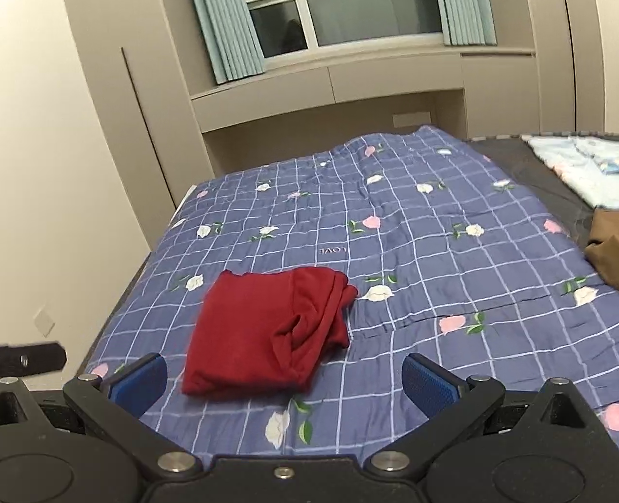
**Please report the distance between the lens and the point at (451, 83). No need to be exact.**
around 158 cm

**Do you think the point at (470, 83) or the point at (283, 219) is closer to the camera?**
the point at (283, 219)

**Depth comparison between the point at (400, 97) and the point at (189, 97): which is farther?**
the point at (400, 97)

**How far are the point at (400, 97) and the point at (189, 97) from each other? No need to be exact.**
around 126 cm

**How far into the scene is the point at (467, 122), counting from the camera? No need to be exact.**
around 168 cm

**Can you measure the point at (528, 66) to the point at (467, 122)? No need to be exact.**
around 51 cm

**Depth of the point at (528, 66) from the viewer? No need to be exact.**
around 148 cm

